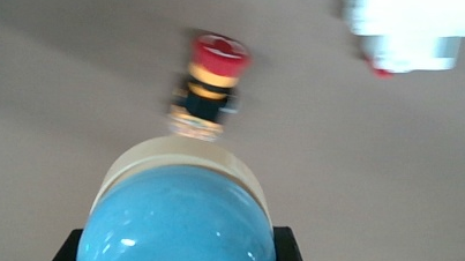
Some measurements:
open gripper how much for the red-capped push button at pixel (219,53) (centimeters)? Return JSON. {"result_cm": 3.9}
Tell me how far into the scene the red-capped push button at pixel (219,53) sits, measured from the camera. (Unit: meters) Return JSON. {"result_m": 0.297}
